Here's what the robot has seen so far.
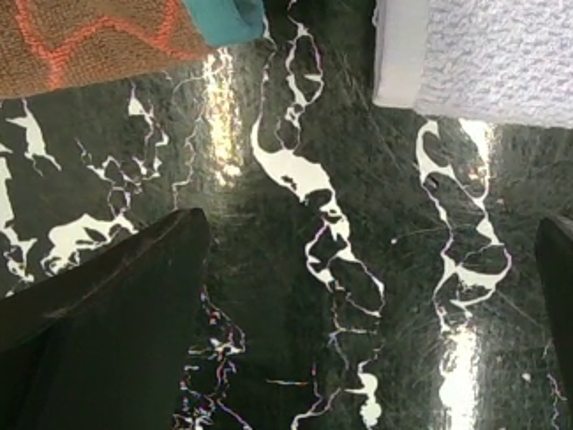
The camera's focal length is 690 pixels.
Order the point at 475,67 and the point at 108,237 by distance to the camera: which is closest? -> point at 475,67
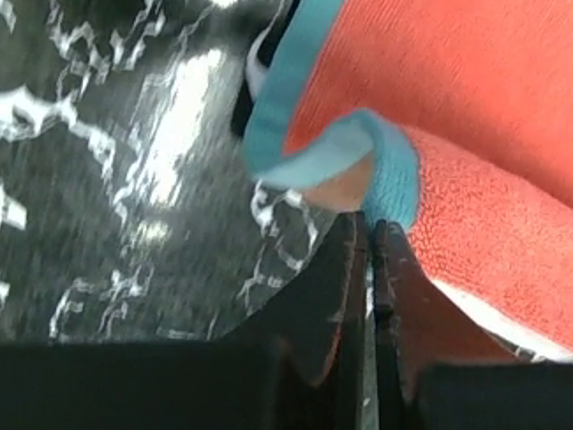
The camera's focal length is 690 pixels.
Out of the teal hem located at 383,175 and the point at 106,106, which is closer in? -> teal hem located at 383,175
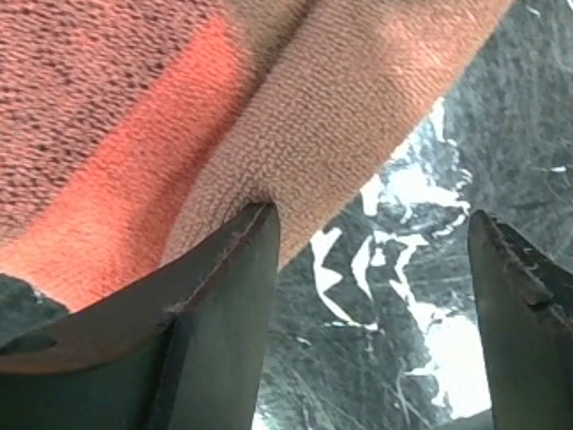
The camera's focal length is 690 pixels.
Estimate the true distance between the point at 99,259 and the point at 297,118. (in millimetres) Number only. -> 52
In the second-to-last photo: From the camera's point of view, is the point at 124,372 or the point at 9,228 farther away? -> point at 9,228
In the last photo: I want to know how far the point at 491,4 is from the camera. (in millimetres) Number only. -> 142
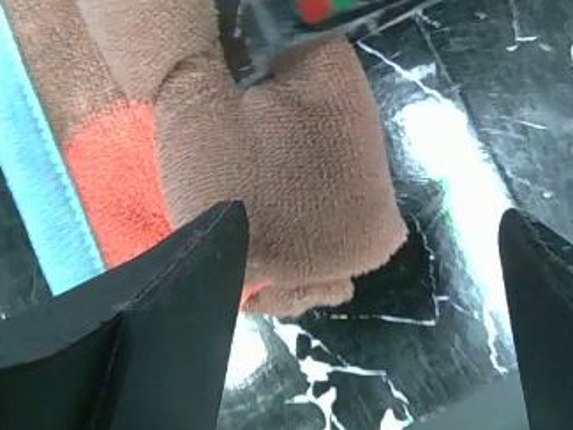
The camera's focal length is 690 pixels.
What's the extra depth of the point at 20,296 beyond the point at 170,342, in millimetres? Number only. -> 126
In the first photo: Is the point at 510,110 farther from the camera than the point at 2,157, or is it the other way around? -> point at 2,157
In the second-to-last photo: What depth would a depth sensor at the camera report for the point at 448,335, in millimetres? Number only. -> 204
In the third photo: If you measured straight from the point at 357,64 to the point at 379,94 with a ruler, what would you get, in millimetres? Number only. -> 8
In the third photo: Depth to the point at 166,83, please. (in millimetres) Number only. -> 141
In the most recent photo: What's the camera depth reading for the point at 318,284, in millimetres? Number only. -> 194
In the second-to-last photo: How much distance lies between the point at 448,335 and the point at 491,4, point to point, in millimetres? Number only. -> 103
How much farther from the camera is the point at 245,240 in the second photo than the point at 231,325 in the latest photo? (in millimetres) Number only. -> 102
